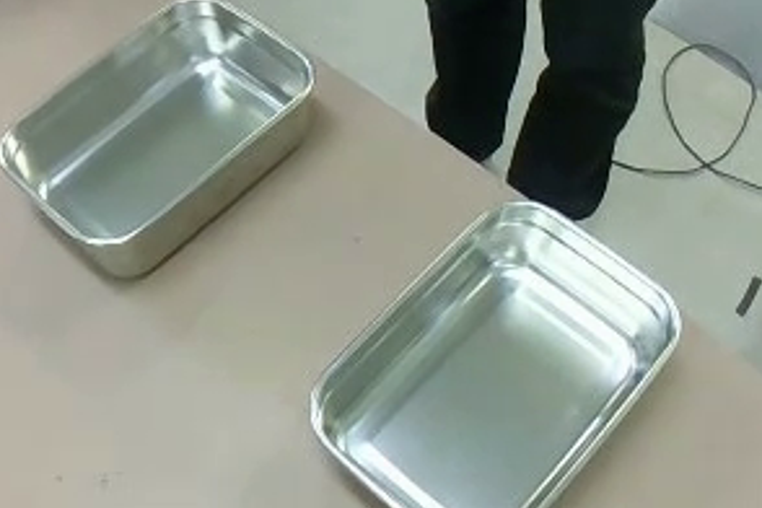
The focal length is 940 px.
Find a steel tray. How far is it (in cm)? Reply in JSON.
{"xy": [133, 156], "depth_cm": 62.0}
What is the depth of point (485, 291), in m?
0.544
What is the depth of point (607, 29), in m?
1.092
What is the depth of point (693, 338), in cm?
52.9
